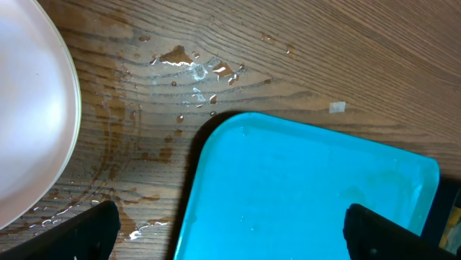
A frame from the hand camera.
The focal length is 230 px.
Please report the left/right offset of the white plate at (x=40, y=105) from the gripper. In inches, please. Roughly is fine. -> left by 5
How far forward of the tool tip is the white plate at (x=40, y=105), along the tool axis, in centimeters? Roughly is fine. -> 7
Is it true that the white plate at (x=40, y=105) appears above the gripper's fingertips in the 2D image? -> yes
